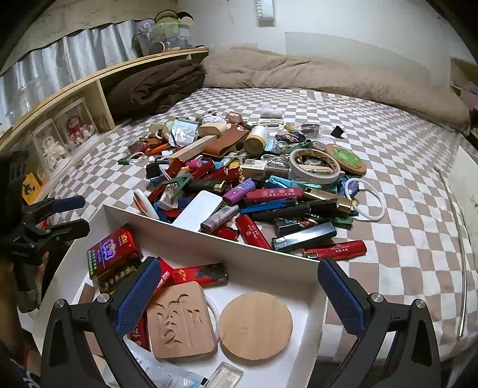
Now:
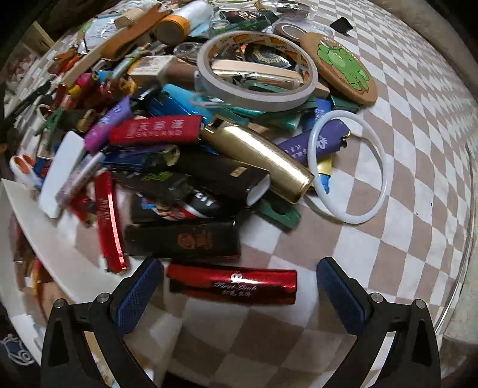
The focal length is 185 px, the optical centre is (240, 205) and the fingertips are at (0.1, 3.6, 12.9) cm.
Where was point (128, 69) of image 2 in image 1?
[228, 164]
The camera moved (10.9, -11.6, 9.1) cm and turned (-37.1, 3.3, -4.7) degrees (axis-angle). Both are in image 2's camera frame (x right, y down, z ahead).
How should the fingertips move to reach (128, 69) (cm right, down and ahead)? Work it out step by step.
Same point in image 1: (228, 164)
Lens distortion: too large to triangulate
Estimated depth ≈ 14.4 cm
Right of the camera ≈ -13.4 cm
Down from the camera ≈ -16.3 cm
Offset = (right, down, depth) − fingertips = (-13.4, -16.3, 14.4) − (0.1, 3.6, 12.9) = (-13.5, -19.9, 1.5) cm
Would closing now pinch that exact spot? no
